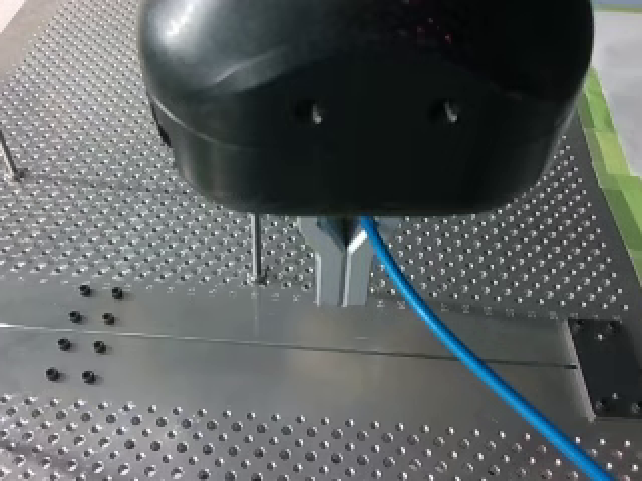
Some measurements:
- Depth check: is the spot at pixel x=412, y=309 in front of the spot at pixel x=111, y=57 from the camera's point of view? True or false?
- true
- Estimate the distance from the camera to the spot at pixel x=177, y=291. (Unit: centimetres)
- approximately 57.1cm
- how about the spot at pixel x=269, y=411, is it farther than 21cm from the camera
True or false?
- true
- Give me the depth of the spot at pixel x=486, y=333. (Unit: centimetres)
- approximately 56.0cm
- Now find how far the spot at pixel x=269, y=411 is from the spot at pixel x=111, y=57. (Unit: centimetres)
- approximately 58.3cm
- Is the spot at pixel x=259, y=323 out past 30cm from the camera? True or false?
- true
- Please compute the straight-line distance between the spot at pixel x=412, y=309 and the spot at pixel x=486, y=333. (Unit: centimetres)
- approximately 6.9cm
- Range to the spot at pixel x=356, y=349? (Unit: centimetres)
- approximately 53.9cm
